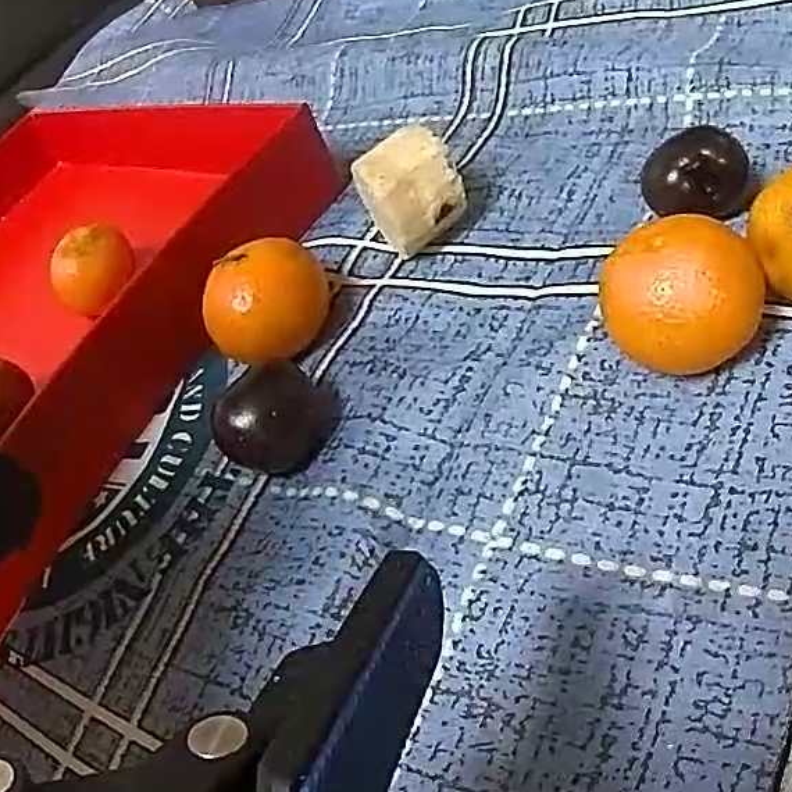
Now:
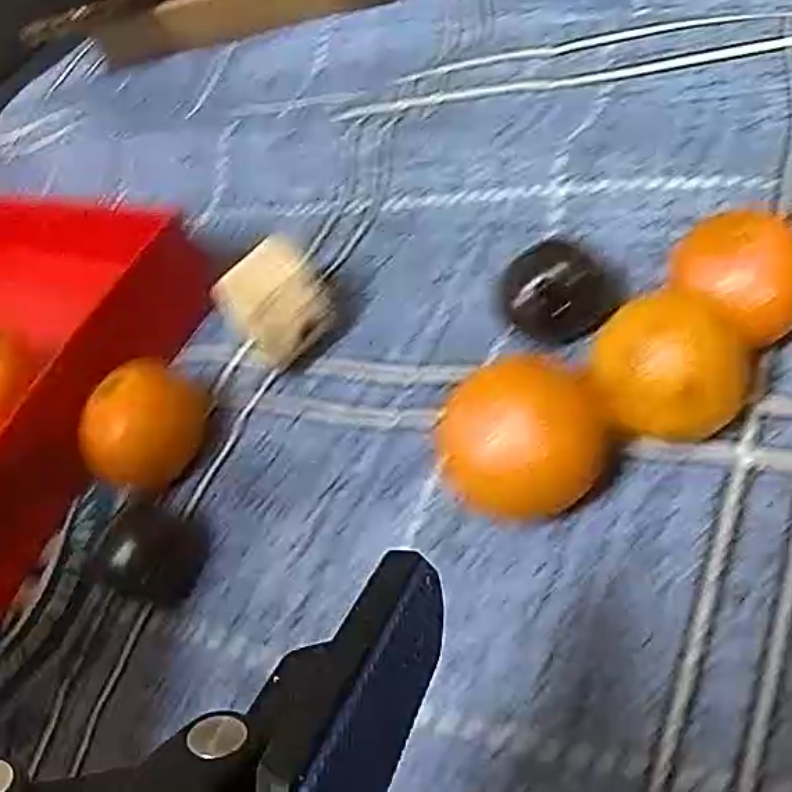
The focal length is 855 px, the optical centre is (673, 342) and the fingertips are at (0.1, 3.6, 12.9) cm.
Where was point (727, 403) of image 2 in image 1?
out of view
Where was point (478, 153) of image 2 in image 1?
[604, 66]
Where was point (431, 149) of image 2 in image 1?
[554, 63]
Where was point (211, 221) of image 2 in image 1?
[326, 129]
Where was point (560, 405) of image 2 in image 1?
[726, 259]
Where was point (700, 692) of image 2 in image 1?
out of view
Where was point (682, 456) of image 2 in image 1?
out of view
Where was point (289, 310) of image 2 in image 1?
[428, 190]
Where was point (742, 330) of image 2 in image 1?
out of view
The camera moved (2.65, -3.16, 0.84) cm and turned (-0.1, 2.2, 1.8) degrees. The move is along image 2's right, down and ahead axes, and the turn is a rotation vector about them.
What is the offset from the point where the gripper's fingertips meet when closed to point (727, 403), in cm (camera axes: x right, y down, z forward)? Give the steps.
Match in image 1: out of view, so can't triangulate
Depth: about 17.8 cm
Right of the camera = (x - centre x) * depth / focal length = (727 - 673) * 17.8 / 855 = 1.1 cm
Down from the camera = (y - centre y) * depth / focal length = (403 - 342) * 17.8 / 855 = 1.3 cm
Offset = (right, down, depth) - fingertips = (1.1, 1.3, 17.8) - (0.1, 3.6, 12.9) = (1.0, -2.3, 4.9) cm
Between the fingers? no
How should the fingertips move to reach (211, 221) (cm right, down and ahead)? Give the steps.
Match in image 1: (326, 129)
Lens distortion: large, but it mostly cancels out here
With the camera's turn undone = (326, 129) rotated by (0.1, -2.2, -1.8) degrees = (280, 136)
Disparity in y = 136 - 221 = -85 px
Pixels from centre = 136 - 342 = -206 px
Depth = (focal length * move down - pixels from centre * move ahead) / disparity = (855 * (-3.16) - (-206) * 0.84) / (-85) = (-2701.8 - (-173.04)) / (-85) = -2528.76 / (-85) = 29.8 cm
Right of the camera: about -18.1 cm
Down from the camera: about -4.7 cm
Offset = (right, down, depth) - fingertips = (-18.1, -4.7, 29.8) - (0.1, 3.6, 12.9) = (-18.2, -8.3, 16.9) cm
Between the fingers? no
